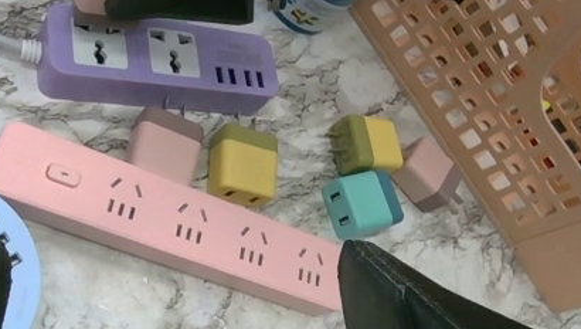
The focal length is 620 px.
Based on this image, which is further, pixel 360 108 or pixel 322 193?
pixel 360 108

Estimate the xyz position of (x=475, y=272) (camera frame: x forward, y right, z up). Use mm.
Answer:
(513, 145, -87)

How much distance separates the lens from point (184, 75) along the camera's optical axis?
0.388 metres

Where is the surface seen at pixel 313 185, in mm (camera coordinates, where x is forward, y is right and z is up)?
(454, 15, -15)

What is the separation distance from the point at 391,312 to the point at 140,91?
11.65 inches

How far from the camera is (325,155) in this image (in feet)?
1.546

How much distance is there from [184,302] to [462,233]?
0.258m

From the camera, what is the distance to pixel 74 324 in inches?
12.60

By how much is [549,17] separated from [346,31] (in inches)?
6.17

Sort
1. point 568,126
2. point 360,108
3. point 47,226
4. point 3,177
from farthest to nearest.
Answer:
point 568,126, point 360,108, point 47,226, point 3,177

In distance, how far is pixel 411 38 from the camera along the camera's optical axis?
529mm

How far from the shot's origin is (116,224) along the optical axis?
326mm

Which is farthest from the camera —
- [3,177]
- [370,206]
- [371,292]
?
[370,206]

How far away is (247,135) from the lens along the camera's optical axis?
0.402 m

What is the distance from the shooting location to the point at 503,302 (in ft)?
1.697

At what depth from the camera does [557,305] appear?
1.775 feet

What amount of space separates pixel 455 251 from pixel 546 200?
0.082 m

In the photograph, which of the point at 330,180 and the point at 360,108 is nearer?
the point at 330,180

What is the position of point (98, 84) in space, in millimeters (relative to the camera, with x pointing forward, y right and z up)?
(360, -116, 48)

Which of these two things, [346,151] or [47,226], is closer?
[47,226]

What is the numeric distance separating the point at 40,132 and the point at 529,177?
0.382 meters

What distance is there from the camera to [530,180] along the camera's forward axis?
0.523 meters

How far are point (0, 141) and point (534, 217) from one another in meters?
0.411
